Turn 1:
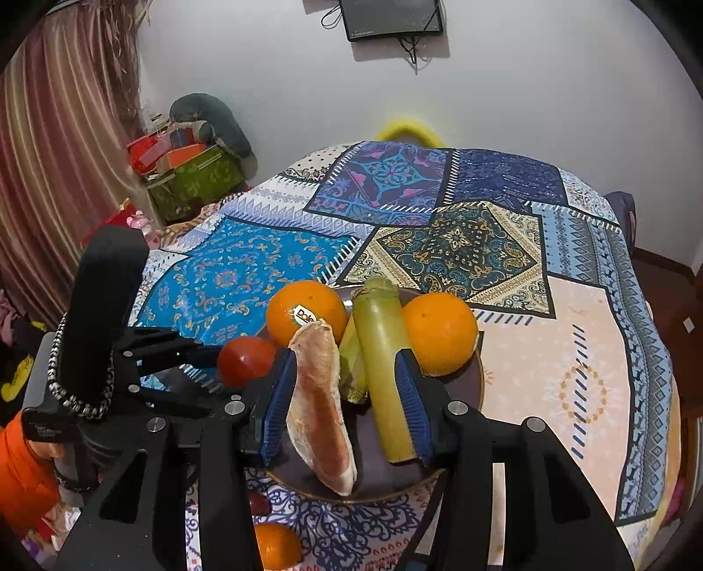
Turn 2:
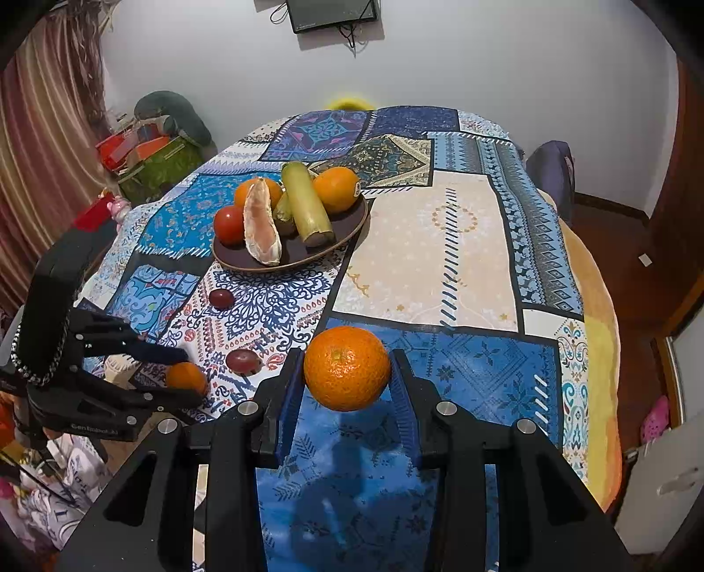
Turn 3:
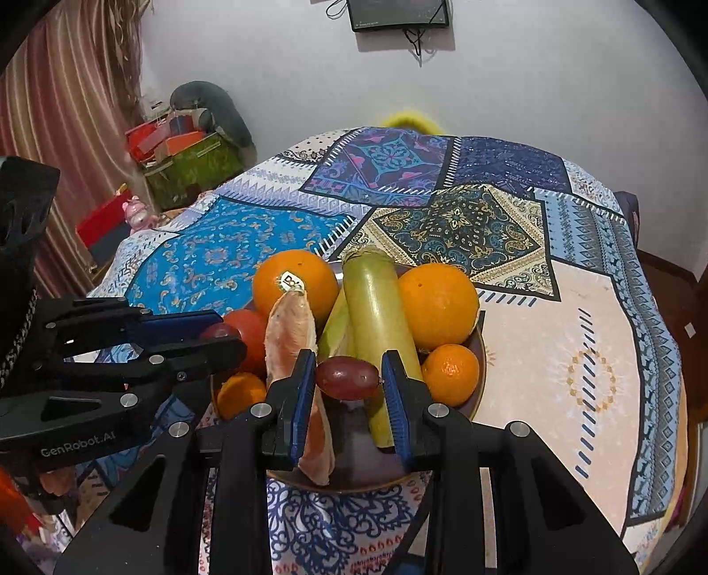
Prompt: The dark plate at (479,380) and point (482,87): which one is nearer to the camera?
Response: Comparing how far the dark plate at (479,380) and point (482,87) are from the camera, the nearer is the dark plate at (479,380).

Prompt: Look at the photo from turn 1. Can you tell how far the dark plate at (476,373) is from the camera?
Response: The depth of the dark plate at (476,373) is 173 millimeters.

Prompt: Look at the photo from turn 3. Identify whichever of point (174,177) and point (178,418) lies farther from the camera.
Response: In terms of distance to the camera, between point (174,177) and point (178,418) the larger belongs to point (174,177).

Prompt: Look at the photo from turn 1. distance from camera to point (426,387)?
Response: The scene depth at point (426,387) is 88 millimeters.

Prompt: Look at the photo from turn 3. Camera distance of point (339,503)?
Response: The estimated depth of point (339,503) from the camera is 123 millimeters.

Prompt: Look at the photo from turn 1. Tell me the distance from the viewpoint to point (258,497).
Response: Relative to the camera, point (258,497) sits at a depth of 143 millimeters.

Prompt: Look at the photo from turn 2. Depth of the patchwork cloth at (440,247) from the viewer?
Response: The z-distance from the camera to the patchwork cloth at (440,247) is 263 millimeters.

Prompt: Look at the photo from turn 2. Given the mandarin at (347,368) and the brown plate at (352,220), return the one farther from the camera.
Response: Comparing how far the mandarin at (347,368) and the brown plate at (352,220) are from the camera, the farther is the brown plate.

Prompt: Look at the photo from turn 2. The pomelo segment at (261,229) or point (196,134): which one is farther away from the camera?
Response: Checking the pomelo segment at (261,229) against point (196,134), the farther from the camera turns out to be point (196,134).

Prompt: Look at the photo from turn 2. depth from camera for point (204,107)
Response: The distance between the camera and point (204,107) comes out to 1204 millimeters.

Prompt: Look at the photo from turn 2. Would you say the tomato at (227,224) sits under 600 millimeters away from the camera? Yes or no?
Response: Yes

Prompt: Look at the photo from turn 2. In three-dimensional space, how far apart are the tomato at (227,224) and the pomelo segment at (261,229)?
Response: The distance separating the tomato at (227,224) and the pomelo segment at (261,229) is roughly 53 millimeters.

